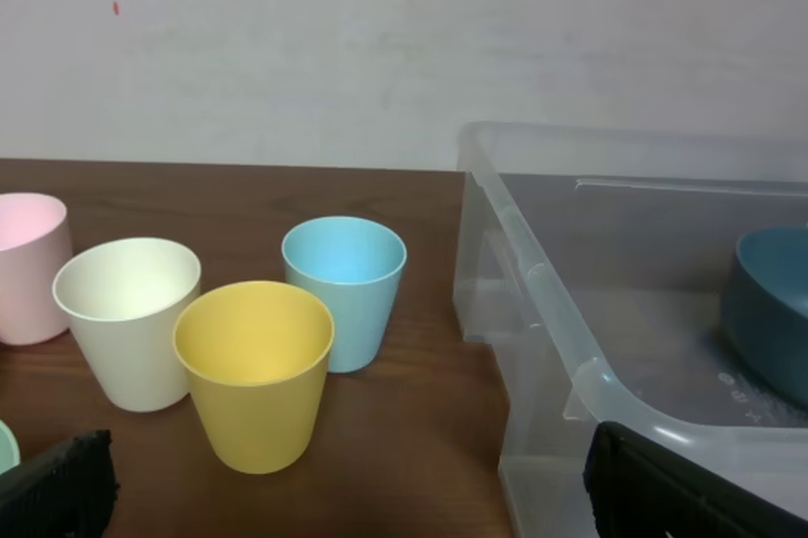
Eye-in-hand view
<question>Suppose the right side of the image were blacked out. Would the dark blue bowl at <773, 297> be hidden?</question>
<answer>yes</answer>
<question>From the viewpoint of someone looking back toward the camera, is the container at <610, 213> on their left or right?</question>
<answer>left</answer>
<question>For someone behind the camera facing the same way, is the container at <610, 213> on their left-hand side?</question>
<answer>no</answer>
